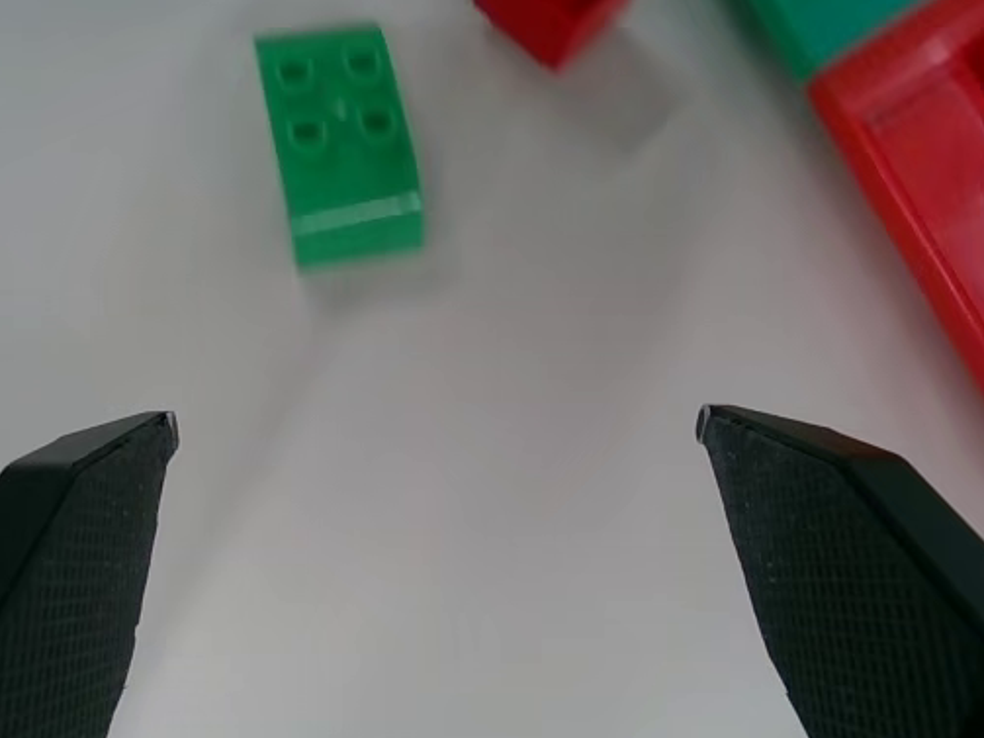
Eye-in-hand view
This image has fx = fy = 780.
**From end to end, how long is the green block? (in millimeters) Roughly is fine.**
55

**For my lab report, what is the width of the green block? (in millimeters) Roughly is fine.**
31

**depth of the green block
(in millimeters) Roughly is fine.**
178

